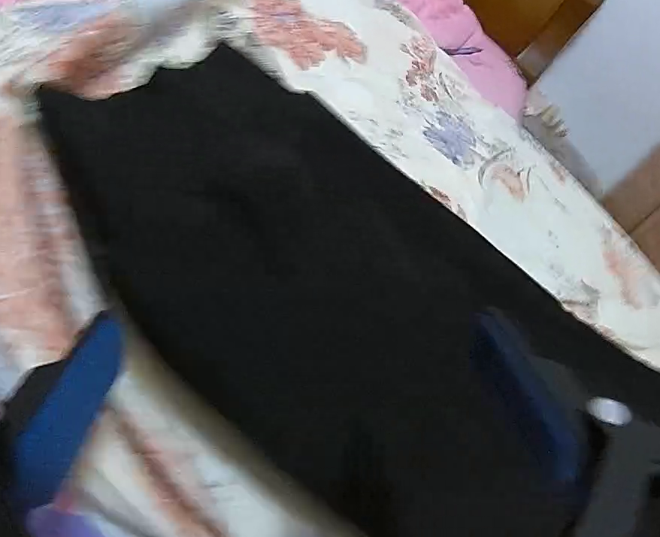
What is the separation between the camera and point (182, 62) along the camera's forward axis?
0.785 feet

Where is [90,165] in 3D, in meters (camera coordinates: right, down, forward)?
(-0.094, -0.038, 0.163)

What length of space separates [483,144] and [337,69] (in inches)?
7.69

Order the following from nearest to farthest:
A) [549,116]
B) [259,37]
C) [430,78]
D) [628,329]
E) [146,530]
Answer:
[146,530] < [259,37] < [628,329] < [430,78] < [549,116]

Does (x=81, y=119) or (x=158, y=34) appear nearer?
(x=81, y=119)

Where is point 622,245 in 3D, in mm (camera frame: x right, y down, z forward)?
(405, -16, 554)

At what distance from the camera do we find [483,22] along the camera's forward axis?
1.459 metres

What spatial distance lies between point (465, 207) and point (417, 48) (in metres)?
0.282

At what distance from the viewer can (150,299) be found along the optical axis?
0.162 meters

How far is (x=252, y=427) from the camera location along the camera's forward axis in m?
0.166

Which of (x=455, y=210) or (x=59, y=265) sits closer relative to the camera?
(x=59, y=265)

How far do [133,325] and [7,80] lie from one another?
122 millimetres

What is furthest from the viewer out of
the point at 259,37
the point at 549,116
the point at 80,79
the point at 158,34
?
the point at 549,116

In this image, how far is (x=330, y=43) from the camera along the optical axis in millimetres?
380

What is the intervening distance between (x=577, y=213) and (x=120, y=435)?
53.8cm

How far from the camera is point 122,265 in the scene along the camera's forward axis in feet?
0.526

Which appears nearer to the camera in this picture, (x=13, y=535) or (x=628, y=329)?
(x=13, y=535)

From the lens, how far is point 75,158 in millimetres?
161

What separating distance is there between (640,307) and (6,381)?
602 mm

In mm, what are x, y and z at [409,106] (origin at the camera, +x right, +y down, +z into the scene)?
(79, -155, 428)

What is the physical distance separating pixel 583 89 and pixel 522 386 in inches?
78.43

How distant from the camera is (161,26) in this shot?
0.751 ft

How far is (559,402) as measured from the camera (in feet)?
0.255
